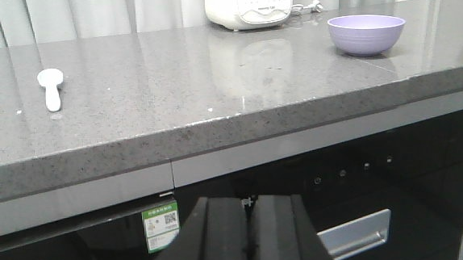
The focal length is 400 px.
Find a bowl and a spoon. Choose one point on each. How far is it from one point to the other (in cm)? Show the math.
Bowl: pixel (364, 35), depth ≈ 68.0 cm
Spoon: pixel (49, 77), depth ≈ 63.4 cm
Difference across the image ≈ 51.7 cm
Depth difference = 68.0 - 63.4 = 4.6 cm
Distance = √(difference across the image² + depth difference²) = √(51.7² + 4.6²) = 51.9 cm
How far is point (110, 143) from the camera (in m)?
0.46
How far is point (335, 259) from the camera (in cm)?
71.4
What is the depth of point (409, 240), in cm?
78.3
